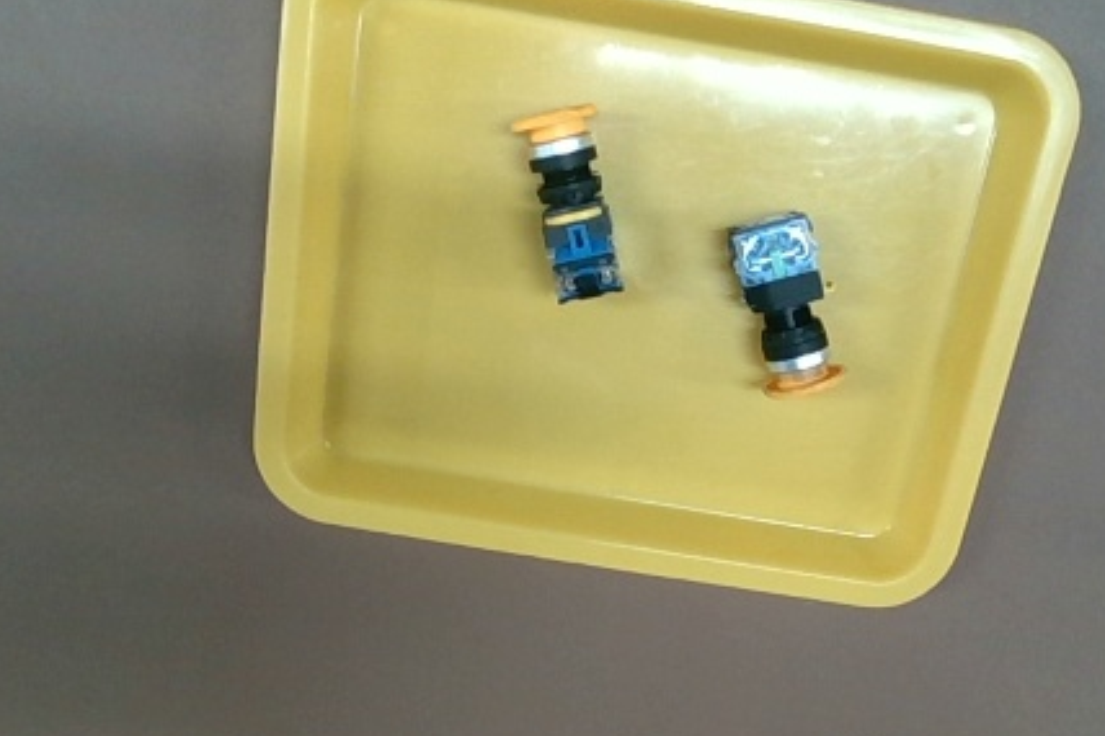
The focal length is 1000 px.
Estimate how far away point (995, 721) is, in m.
0.521
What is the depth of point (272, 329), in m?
0.444
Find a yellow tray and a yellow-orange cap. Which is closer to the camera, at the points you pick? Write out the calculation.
Yellow tray: pixel (437, 401), depth ≈ 48.2 cm
Yellow-orange cap: pixel (564, 122), depth ≈ 41.3 cm
Depths: 41.3 < 48.2
Closer: yellow-orange cap
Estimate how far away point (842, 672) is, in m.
0.516
